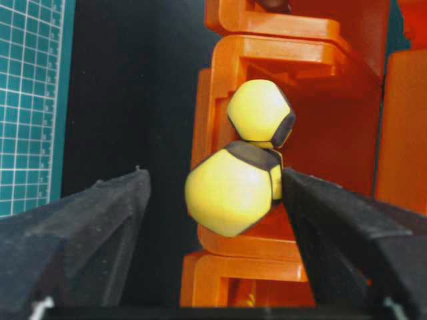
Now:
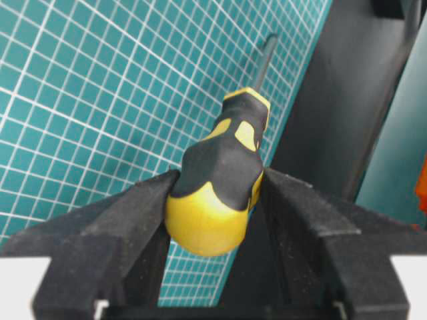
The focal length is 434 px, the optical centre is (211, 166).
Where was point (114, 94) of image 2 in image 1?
out of view
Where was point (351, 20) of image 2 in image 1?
out of view
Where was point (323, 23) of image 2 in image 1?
out of view
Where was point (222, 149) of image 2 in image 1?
moved
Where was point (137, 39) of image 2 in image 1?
out of view
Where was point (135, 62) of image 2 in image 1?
out of view
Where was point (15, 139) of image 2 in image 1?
out of view
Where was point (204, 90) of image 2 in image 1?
out of view
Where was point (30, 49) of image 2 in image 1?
out of view
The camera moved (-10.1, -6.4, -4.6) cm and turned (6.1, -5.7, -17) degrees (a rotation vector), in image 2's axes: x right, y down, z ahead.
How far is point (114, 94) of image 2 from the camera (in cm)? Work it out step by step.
Same point in image 1: out of view, so can't triangulate
Depth ≈ 20.6 cm
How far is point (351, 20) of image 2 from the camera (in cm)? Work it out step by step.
Same point in image 1: out of view, so can't triangulate
Depth ≈ 38.5 cm
